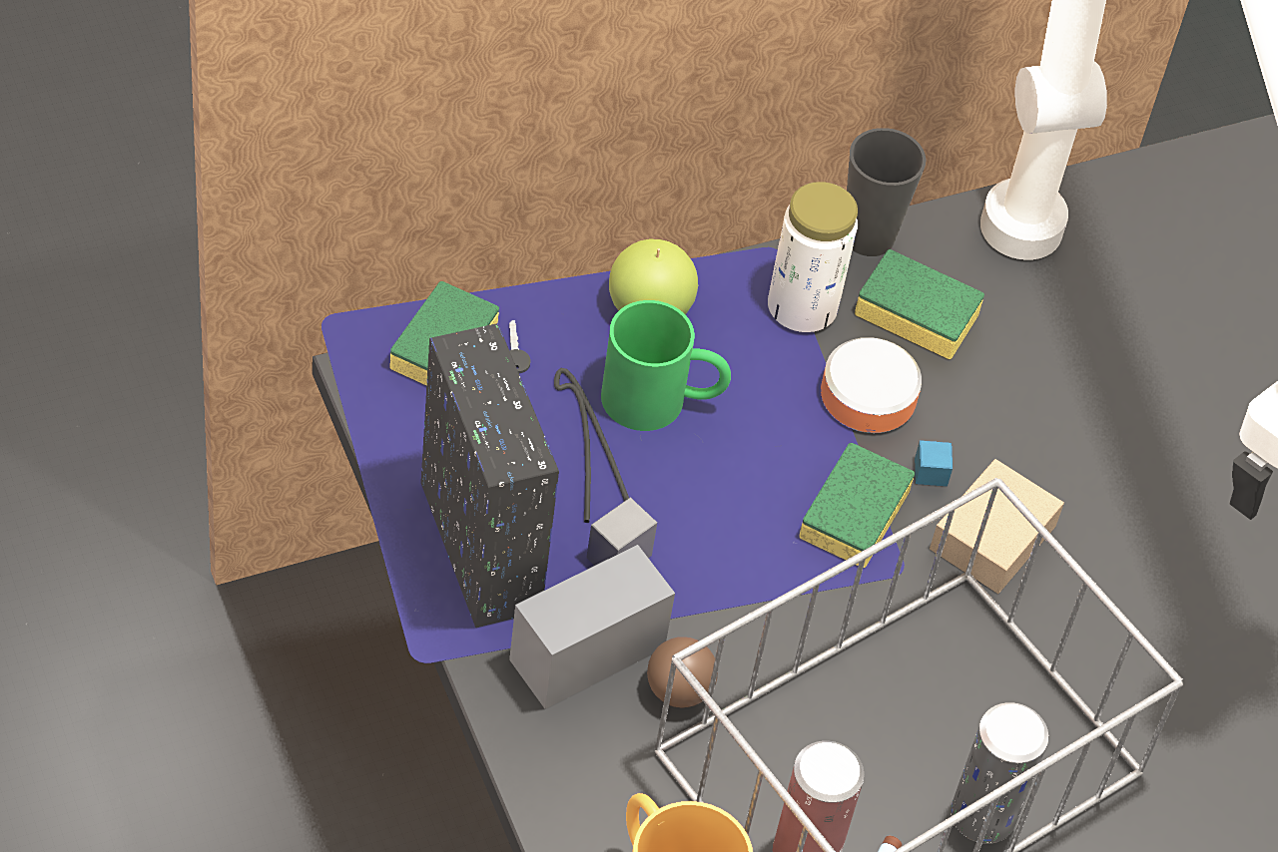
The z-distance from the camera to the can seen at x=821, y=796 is 221 cm.
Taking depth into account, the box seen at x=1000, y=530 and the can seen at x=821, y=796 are 38 cm apart.
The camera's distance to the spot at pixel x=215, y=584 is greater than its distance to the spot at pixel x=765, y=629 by 104 cm.
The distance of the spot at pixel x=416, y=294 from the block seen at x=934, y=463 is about 74 cm.
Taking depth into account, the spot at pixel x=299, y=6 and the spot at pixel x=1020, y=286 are 70 cm apart.
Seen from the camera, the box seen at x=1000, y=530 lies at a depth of 249 cm.
